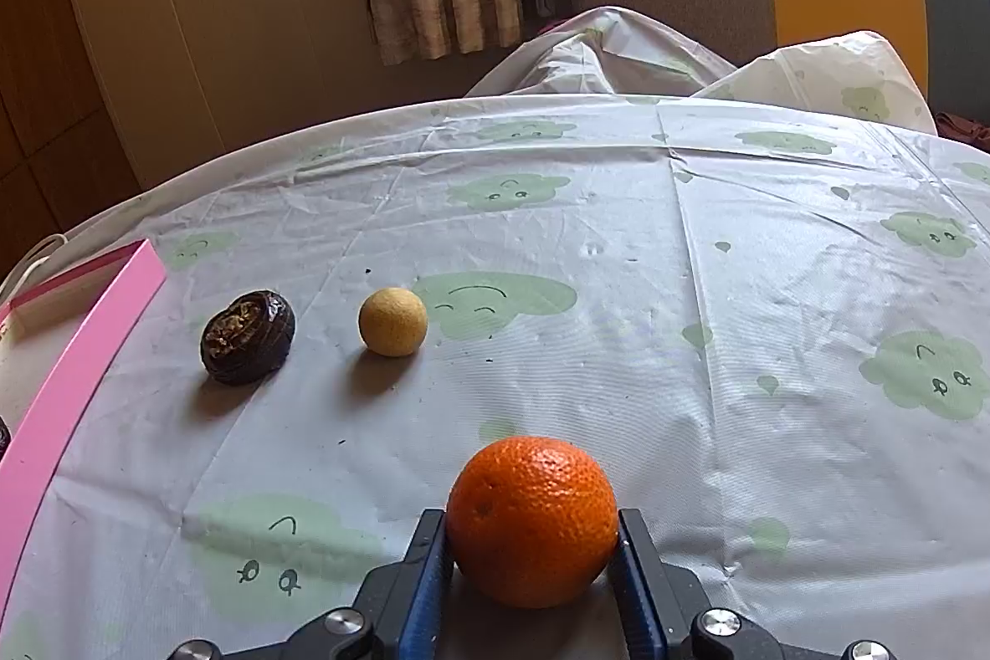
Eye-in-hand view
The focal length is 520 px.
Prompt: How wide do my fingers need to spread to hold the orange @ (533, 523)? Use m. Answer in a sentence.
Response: To grasp the orange @ (533, 523), the gripper must open about 0.037 m.

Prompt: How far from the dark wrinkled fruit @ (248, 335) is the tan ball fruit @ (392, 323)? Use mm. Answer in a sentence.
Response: A string stretched from the tan ball fruit @ (392, 323) to the dark wrinkled fruit @ (248, 335) would measure 61 mm.

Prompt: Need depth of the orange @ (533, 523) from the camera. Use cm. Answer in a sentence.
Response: In camera coordinates, the orange @ (533, 523) has a depth of 9.8 cm.

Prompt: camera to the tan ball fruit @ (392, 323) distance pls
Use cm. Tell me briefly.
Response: The depth of the tan ball fruit @ (392, 323) is 17.4 cm.

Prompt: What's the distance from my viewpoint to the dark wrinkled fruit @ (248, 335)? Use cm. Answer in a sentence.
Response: The dark wrinkled fruit @ (248, 335) is at a depth of 17.7 cm.

